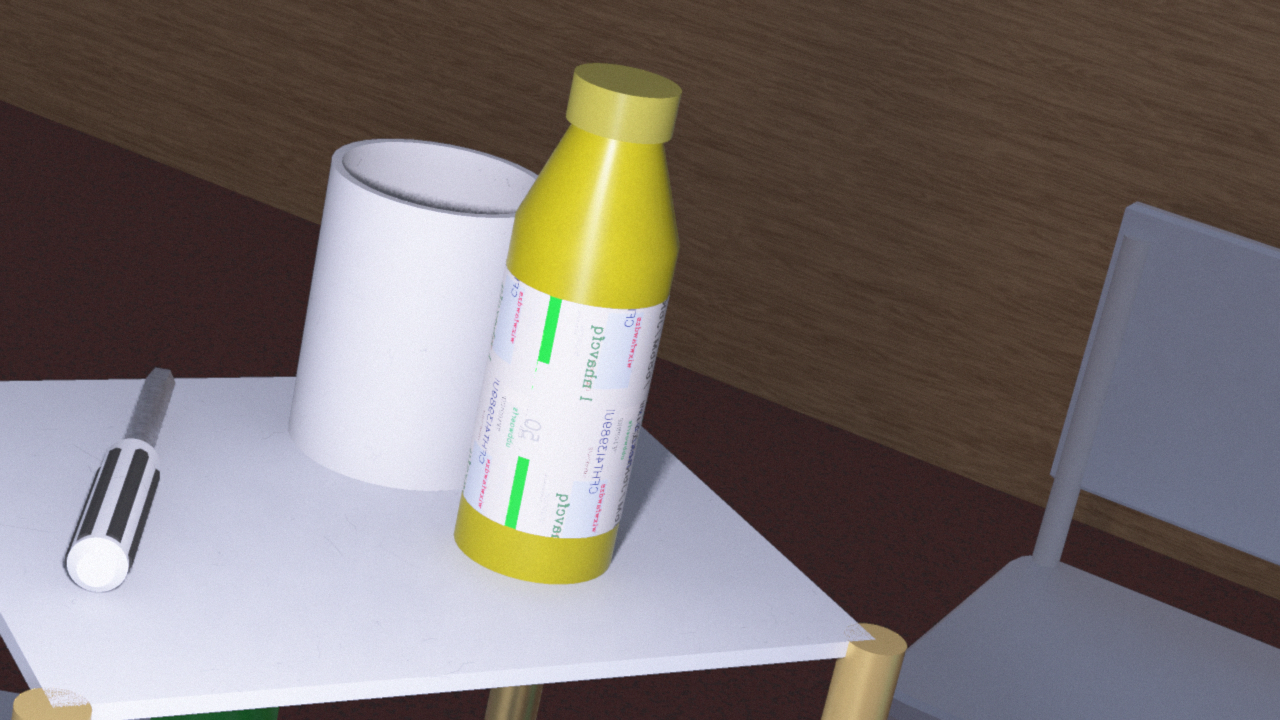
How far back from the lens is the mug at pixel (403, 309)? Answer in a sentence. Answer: I'd say 734 mm.
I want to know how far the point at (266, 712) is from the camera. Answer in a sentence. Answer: I'd estimate 1175 mm.
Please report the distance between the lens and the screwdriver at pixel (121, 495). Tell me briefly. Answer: Maybe 676 mm.
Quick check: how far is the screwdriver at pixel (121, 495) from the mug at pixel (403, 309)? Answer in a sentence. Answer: It comes to 105 mm.
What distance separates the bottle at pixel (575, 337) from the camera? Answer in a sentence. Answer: The camera is 687 mm from the bottle at pixel (575, 337).
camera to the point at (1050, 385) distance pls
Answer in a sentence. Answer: The depth is 3893 mm.
